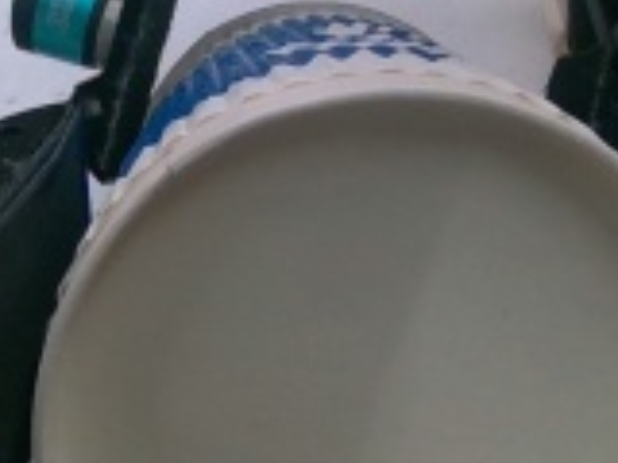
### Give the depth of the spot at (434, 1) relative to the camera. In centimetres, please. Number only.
38.7

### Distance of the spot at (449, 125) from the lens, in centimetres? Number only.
6.9

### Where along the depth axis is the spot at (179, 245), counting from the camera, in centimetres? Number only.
7.1

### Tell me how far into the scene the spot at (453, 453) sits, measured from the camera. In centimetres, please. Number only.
7.6

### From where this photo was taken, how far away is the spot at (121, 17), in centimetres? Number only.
12.9

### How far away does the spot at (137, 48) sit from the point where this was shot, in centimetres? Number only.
12.9

